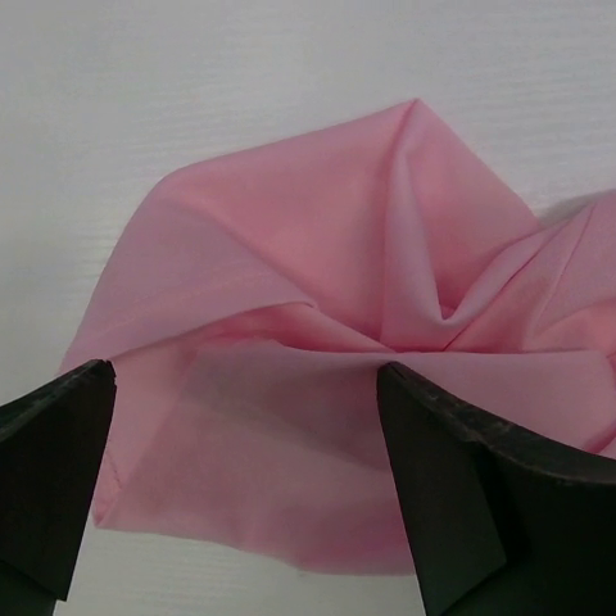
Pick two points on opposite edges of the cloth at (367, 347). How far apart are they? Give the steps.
Real span ≈ 15.9 cm
Edge pixels: (367, 117), (367, 573)
Span in the image = 573 − 117 = 456 px
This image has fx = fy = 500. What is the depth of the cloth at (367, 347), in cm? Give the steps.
Distance = focal length × real span / span in the image = 500 × 15.9 / 456 = 17.4 cm
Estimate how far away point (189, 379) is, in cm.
18.1
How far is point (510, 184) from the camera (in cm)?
17.5
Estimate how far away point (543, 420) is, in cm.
14.5
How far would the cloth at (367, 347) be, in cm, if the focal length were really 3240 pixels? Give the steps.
Distance = focal length × real span / span in the image = 3240 × 15.9 / 456 = 113.0 cm
